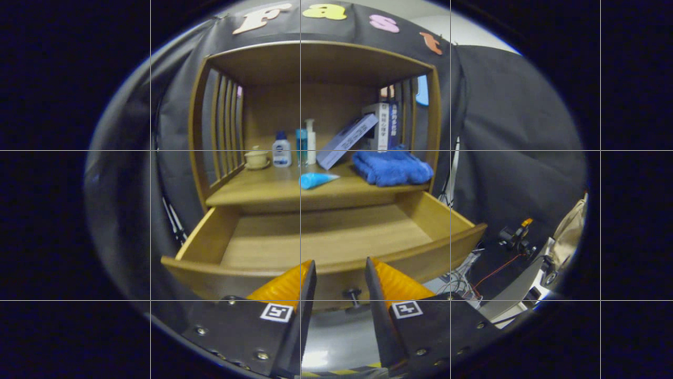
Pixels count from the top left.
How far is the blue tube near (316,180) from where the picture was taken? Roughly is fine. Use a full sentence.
Along the camera's viewing axis, the blue tube near (316,180) is 37 cm out.
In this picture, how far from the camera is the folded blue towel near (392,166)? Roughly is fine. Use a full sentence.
The folded blue towel near (392,166) has a depth from the camera of 37 cm.
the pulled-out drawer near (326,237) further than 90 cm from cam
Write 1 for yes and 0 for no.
0
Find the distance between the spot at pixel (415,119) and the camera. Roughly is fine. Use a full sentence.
The distance between the lens and the spot at pixel (415,119) is 42 cm.
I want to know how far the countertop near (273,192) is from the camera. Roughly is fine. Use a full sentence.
The distance from the camera to the countertop near (273,192) is 34 cm.
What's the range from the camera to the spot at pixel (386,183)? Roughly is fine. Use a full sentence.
The spot at pixel (386,183) is at a depth of 38 cm.
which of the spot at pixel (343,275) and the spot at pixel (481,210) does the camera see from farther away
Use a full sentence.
For the spot at pixel (343,275) versus the spot at pixel (481,210), the deeper object is the spot at pixel (481,210).
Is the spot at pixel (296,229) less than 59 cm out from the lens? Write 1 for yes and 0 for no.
1
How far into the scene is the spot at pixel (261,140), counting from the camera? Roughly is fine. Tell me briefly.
The spot at pixel (261,140) sits 57 cm from the camera.
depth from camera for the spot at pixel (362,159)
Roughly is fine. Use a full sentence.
The camera is separated from the spot at pixel (362,159) by 45 cm.
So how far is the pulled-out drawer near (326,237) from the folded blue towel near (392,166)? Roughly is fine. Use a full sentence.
The direct distance between the pulled-out drawer near (326,237) and the folded blue towel near (392,166) works out to 24 cm.
